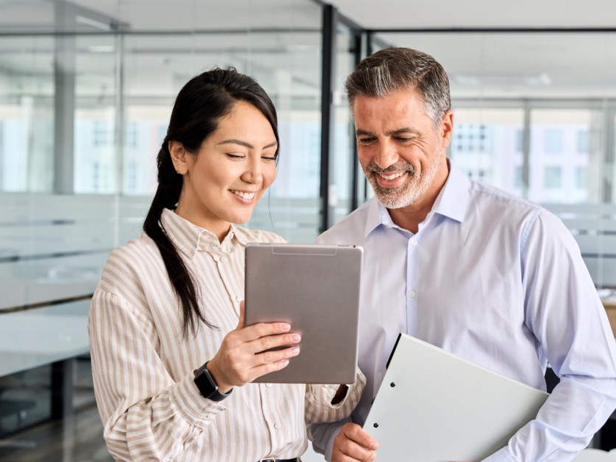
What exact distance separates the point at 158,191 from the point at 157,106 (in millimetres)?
1939

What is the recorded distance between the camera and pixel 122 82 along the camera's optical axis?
11.3ft

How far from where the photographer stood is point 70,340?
10.9ft

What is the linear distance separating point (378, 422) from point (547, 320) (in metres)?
0.39

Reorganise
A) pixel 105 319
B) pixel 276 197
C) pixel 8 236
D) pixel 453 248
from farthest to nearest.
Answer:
pixel 276 197 > pixel 8 236 > pixel 453 248 > pixel 105 319

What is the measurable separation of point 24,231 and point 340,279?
187cm

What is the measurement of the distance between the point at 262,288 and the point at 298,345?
0.36 feet

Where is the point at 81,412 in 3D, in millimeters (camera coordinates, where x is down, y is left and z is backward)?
(709, 881, -3419)

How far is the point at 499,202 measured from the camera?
1.80 meters

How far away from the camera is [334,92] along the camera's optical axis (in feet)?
21.2

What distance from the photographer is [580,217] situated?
22.4 feet

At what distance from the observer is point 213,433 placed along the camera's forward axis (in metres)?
1.50

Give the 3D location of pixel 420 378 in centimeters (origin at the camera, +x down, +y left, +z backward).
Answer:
(29, -22, -166)

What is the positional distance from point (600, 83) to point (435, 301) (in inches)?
219

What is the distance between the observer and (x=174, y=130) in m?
1.64

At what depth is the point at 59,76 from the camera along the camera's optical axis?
10.2 ft

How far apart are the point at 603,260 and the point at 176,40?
4274mm

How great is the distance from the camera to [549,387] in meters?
3.72

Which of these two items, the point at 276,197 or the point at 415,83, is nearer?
the point at 415,83

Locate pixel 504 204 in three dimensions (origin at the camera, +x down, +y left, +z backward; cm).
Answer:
(-6, -41, -179)

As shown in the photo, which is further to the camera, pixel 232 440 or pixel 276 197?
pixel 276 197

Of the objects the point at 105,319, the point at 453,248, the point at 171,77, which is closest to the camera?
the point at 105,319

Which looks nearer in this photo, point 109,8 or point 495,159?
point 109,8
